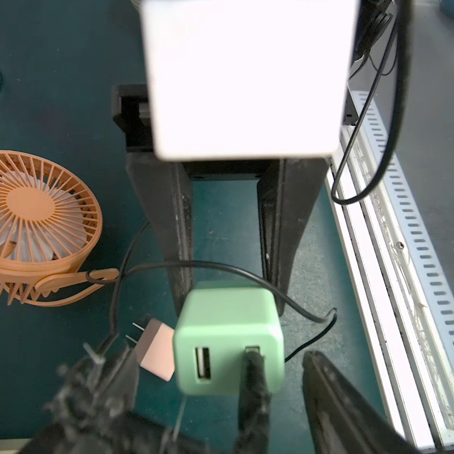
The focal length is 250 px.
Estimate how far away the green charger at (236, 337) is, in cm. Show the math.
True span ≈ 4.1 cm
Opposite edges: (173, 341), (282, 335)
Span in the image = √((282 - 173)² + (341 - 335)²) = 109 px
Depth = focal length × true span / span in the image = 250 × 4.1 / 109 = 9.4 cm
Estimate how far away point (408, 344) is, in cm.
30.5
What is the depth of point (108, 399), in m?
0.074
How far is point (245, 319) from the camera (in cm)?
9.7
